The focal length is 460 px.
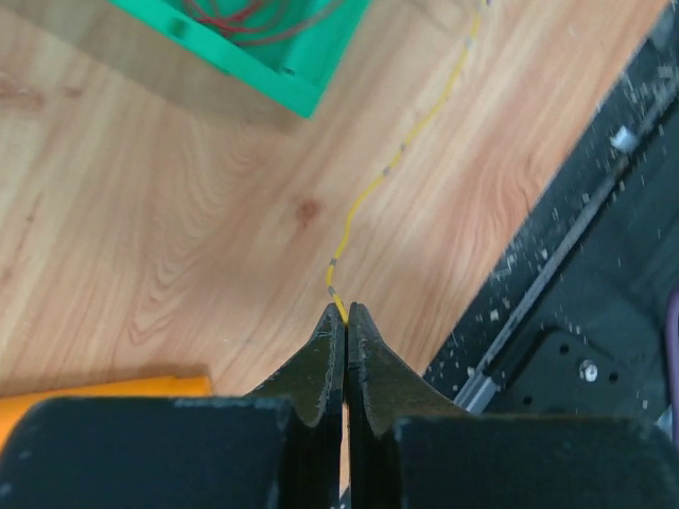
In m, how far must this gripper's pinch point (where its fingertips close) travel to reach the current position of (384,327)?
0.141

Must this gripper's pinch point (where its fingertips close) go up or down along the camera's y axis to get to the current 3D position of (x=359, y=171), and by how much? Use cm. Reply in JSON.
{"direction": "up", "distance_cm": 6.7}

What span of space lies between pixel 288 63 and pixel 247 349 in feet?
0.553

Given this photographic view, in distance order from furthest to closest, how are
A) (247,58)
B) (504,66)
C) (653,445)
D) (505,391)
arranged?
(505,391)
(504,66)
(247,58)
(653,445)

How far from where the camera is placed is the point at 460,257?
27.7cm

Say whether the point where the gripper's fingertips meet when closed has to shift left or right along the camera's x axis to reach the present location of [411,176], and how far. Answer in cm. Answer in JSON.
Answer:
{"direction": "right", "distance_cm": 3.9}

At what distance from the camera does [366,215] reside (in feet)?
0.886

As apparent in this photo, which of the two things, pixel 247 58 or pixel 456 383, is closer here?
pixel 247 58

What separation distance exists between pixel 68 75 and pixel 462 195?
22.8 centimetres

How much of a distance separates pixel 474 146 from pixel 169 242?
0.186 metres

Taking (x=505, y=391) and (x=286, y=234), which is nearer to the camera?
(x=286, y=234)

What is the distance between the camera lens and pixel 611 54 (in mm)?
254

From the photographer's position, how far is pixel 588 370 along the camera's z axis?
11.34 inches

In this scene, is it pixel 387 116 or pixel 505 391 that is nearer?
pixel 387 116

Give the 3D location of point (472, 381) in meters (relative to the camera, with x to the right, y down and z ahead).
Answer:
(0.090, 0.086, 0.307)

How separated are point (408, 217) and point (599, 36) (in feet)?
0.480

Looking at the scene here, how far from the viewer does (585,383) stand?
29.0 cm

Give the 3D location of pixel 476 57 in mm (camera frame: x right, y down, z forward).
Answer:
(76, -109, 253)

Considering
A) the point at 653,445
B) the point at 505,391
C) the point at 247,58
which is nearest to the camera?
the point at 653,445

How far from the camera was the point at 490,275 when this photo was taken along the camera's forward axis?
0.297m

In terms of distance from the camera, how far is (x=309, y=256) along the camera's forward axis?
274mm

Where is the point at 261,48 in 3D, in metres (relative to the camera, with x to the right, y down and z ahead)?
(-0.038, -0.100, 0.223)

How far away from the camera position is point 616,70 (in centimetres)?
25.5

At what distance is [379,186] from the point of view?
10.49 inches

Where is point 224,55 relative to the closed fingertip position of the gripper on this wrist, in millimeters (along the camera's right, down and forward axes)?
(-47, -97, 31)

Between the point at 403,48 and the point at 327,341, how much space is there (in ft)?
0.657
